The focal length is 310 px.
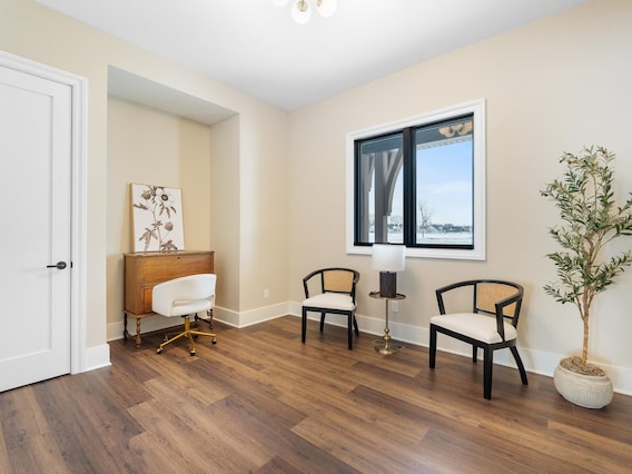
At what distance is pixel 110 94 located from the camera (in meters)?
3.43

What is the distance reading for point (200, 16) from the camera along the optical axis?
264cm

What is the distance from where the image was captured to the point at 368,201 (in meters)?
4.02

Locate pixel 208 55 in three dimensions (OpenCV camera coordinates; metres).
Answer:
(-1.13, -1.91, 3.22)

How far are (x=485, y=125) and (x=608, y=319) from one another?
6.25 ft

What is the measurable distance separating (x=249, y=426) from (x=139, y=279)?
213 cm

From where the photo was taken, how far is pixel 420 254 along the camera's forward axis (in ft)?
11.3

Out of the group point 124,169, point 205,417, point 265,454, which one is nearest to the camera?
point 265,454

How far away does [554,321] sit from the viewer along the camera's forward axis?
106 inches

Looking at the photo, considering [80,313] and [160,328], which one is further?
[160,328]

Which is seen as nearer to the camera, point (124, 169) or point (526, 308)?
point (526, 308)

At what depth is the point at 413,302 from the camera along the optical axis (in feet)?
11.4

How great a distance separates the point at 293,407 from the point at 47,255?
2.32 m

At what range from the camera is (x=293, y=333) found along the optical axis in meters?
3.78

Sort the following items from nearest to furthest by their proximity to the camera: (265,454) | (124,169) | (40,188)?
(265,454) → (40,188) → (124,169)

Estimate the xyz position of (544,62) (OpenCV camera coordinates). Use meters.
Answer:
(1.96, -1.50, 2.76)

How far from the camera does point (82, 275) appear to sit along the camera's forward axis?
2643 millimetres

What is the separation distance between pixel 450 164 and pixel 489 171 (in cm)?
45

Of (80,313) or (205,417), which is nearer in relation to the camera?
(205,417)

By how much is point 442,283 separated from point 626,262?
1364mm

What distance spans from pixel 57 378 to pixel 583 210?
4378 mm

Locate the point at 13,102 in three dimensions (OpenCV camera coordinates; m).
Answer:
(-2.33, -1.03, 2.31)

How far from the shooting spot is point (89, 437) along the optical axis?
1.80 m
